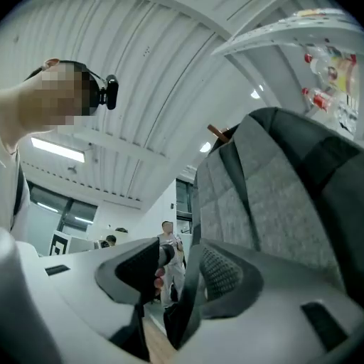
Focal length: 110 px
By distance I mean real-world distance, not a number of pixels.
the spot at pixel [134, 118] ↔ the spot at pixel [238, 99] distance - 139 cm
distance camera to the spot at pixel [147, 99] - 113 cm
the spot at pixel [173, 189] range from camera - 412 cm
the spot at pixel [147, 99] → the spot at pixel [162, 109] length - 24 cm
